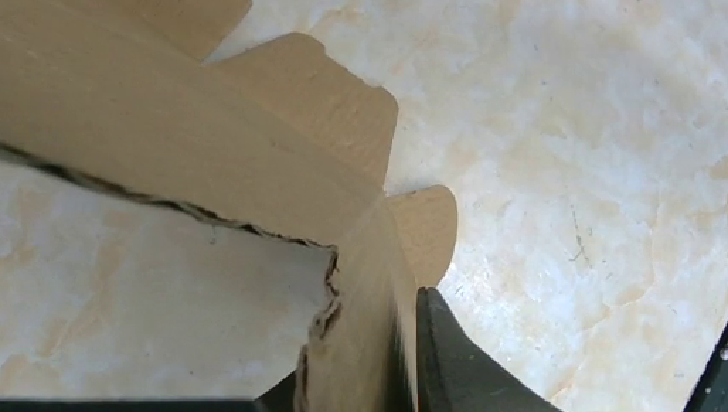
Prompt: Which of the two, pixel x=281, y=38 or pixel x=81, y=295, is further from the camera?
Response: pixel x=281, y=38

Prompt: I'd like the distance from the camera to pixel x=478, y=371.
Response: 9.3 cm

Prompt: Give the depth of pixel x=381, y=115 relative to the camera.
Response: 27.9 cm

